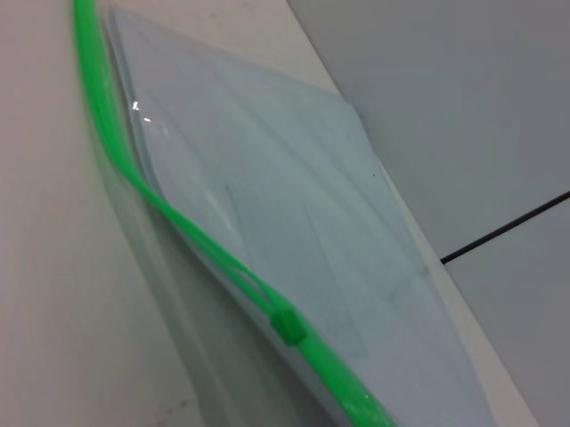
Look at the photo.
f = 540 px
The spot at (204,163) is how far from the camera in cm?
28.6
The spot at (547,307) is how far from the camera in cm?
36.3
The spot at (482,132) is how far from the camera in cm?
37.4
The spot at (344,17) is how far from the camera in cm?
43.3
The spot at (47,26) is how far from the camera in cm?
26.3
The spot at (84,263) is how far from the camera in cm?
21.2
Along the viewing direction, how far away is the spot at (252,228) in cm?
28.5
